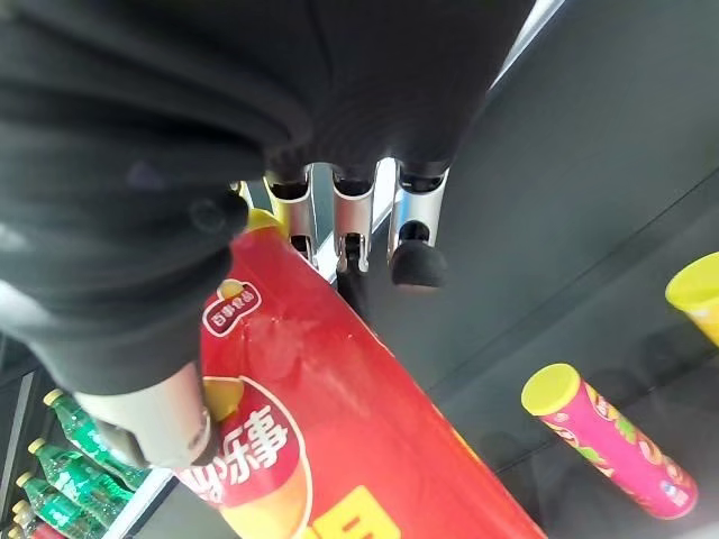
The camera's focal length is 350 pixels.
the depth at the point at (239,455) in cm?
~9.0 centimeters.
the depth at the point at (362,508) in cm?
~8.7 centimeters.
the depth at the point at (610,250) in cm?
~46.7 centimeters.
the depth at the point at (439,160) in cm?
~10.1 centimeters.
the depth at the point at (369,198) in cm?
~14.2 centimeters.
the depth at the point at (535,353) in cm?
~56.7 centimeters.
